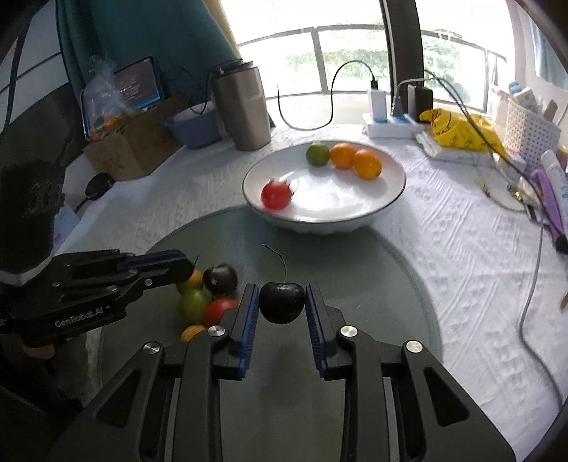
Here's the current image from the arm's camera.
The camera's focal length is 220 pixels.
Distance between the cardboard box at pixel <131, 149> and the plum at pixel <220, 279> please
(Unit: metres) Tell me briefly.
Somewhere around 0.390 metres.
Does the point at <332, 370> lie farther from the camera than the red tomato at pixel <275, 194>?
No
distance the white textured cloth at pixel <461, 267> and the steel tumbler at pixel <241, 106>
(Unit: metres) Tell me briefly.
Close to 0.374 metres.
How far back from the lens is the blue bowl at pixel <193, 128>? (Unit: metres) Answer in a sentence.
I'd say 0.396 metres.
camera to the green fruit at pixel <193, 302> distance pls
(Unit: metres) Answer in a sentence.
I'd say 0.147 metres.
